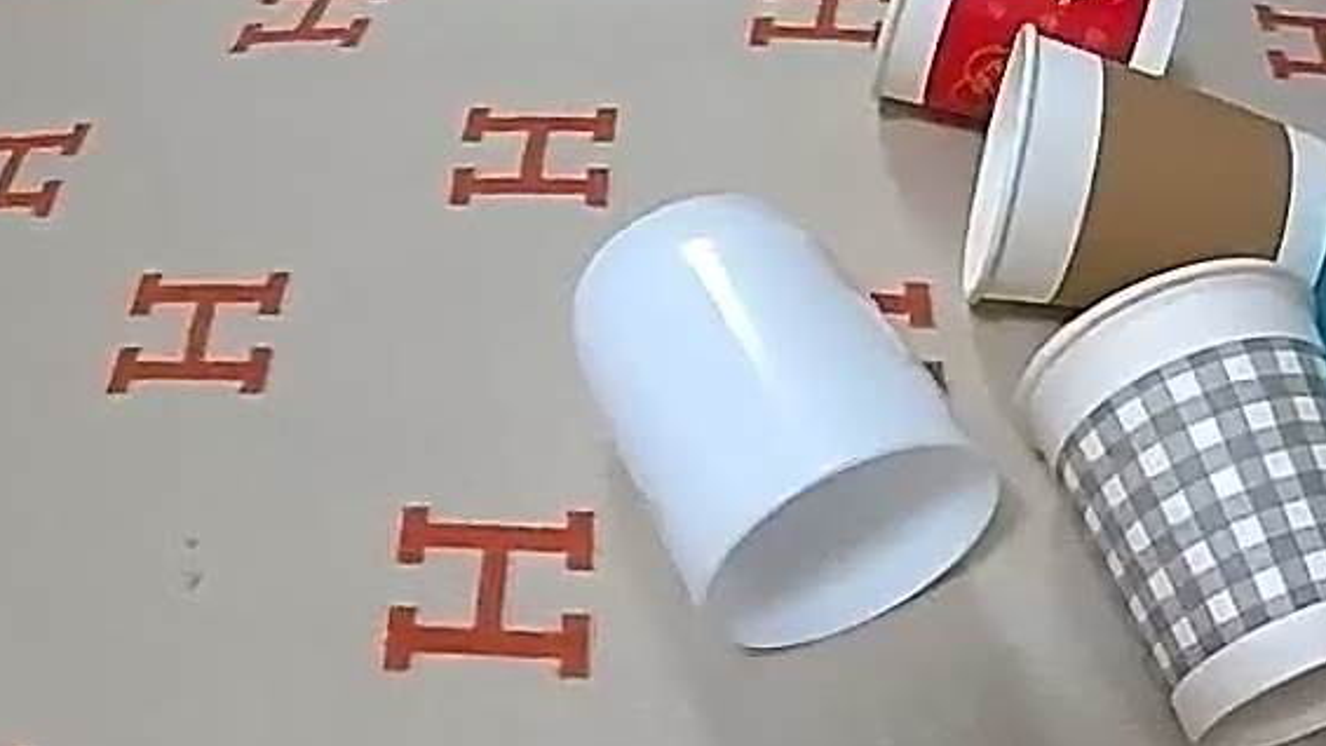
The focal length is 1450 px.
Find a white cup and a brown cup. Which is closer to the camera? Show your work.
White cup: pixel (782, 418), depth ≈ 27.6 cm
Brown cup: pixel (1146, 207), depth ≈ 33.1 cm
Compare the depths: 27.6 < 33.1
Answer: white cup
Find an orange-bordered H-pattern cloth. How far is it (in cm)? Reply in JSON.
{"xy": [278, 360], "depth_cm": 35.1}
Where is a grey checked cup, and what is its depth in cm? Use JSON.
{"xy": [1228, 512], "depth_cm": 26.8}
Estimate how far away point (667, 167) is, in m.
0.403
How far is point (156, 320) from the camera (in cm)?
35.8
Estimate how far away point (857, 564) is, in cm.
31.8
